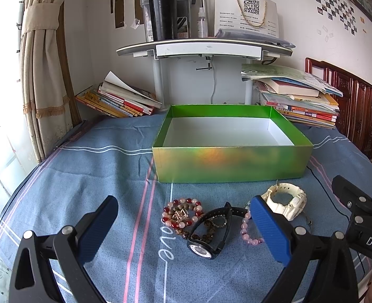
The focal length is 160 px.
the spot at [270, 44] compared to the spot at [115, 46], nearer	The spot at [270, 44].
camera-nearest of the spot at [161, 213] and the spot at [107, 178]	The spot at [161, 213].
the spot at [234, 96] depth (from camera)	641mm.
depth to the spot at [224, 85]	615mm.
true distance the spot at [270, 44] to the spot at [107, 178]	479mm.
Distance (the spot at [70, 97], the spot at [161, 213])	504mm.
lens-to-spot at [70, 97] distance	432mm.
